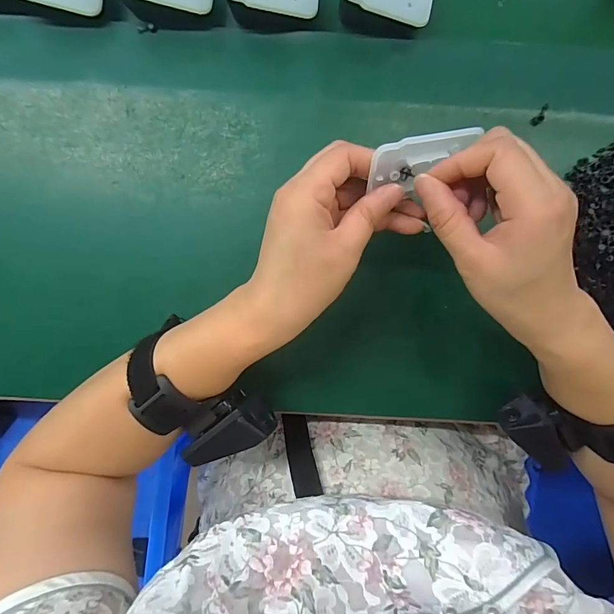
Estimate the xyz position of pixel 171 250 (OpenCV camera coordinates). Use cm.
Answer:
(-10.6, -4.5, 29.9)

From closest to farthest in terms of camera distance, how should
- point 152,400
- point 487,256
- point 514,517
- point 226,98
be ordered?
point 487,256
point 152,400
point 226,98
point 514,517

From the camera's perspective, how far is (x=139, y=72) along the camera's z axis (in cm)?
28.7

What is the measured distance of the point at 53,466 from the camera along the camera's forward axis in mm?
241

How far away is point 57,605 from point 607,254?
0.401 metres

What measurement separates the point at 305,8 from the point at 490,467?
439mm

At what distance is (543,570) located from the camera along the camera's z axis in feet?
0.699

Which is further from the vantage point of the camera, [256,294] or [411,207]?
[411,207]

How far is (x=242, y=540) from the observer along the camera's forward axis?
0.720 ft

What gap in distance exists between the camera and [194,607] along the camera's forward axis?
184 mm

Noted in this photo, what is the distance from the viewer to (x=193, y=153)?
294mm

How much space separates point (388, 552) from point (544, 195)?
212 mm

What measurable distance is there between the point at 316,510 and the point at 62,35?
1.274 feet

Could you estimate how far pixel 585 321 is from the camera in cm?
21.9

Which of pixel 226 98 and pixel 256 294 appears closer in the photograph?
pixel 256 294

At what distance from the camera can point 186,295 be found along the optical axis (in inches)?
11.86

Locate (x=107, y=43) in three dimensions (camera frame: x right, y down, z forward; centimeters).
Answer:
(-15.5, -20.5, 28.9)

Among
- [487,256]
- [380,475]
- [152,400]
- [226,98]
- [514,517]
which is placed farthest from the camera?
[514,517]

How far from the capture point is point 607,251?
0.948 feet

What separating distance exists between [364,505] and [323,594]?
2.29 inches

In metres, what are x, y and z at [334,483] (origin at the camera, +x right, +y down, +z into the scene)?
(0.023, 0.146, 0.328)

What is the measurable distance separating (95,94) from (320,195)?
0.704ft

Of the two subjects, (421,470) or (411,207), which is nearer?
(411,207)
